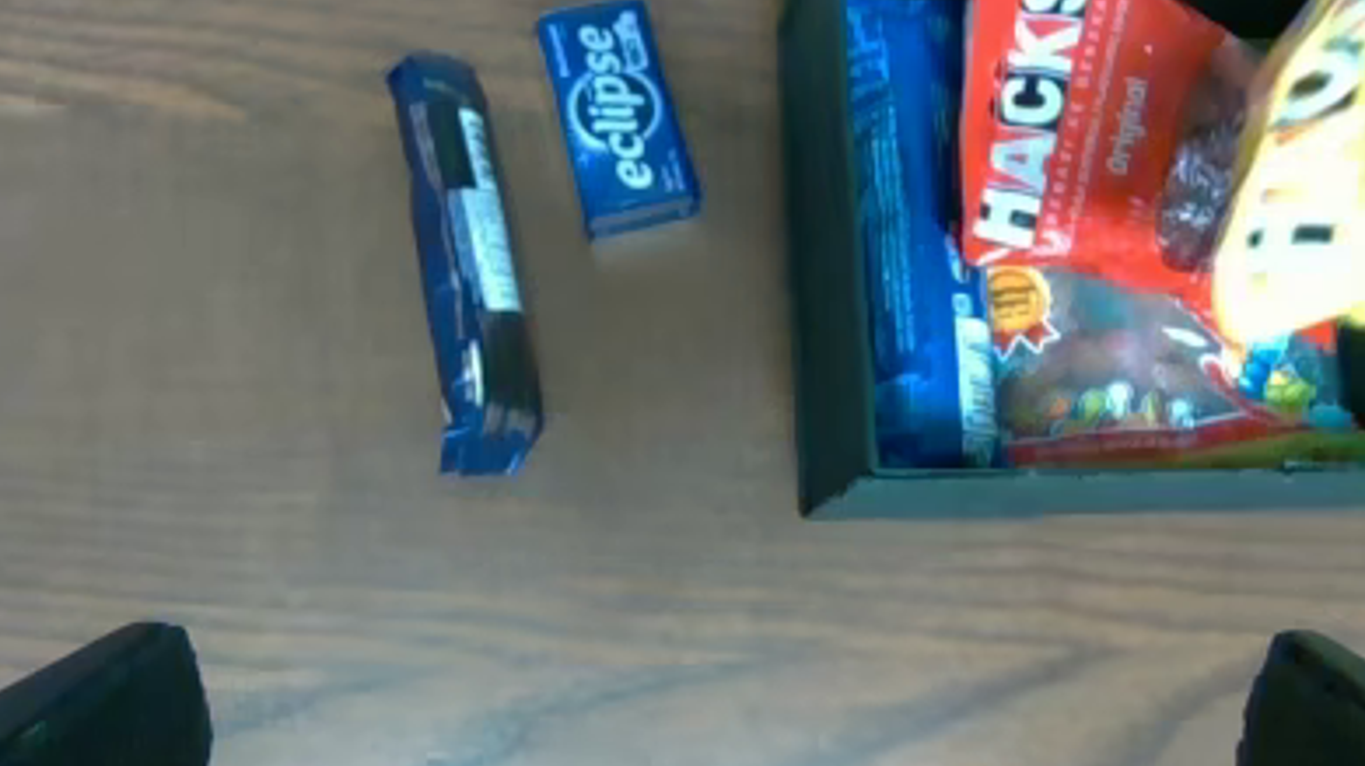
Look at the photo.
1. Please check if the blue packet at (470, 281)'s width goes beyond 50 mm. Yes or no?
No.
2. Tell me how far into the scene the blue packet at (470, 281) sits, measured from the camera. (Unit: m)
0.347 m.
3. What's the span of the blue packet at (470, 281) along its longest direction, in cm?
13.8 cm.
